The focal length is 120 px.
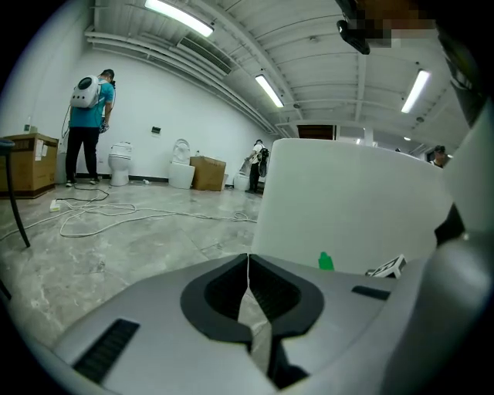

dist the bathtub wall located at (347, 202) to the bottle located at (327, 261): 22.8 centimeters
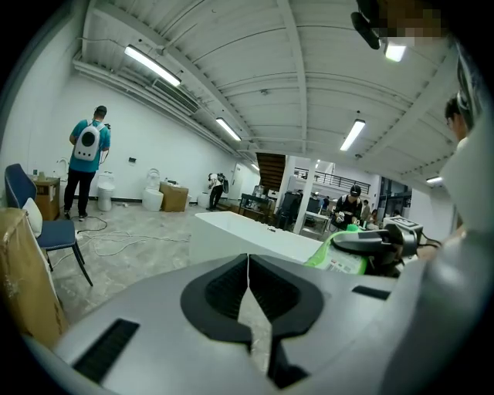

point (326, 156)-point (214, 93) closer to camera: Point (214, 93)
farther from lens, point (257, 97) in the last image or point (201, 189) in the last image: Point (201, 189) in the last image
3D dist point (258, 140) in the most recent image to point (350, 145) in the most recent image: 311.3 centimeters
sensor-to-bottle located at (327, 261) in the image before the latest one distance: 21.9 centimeters
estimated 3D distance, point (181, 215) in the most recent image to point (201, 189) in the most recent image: 193.1 centimeters
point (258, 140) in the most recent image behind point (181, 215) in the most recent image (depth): 135.3 centimeters
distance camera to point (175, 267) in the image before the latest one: 36.8 centimeters
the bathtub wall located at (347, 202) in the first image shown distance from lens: 31.9 centimeters
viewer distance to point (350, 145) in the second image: 257.1 centimeters
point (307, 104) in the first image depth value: 269.5 centimeters
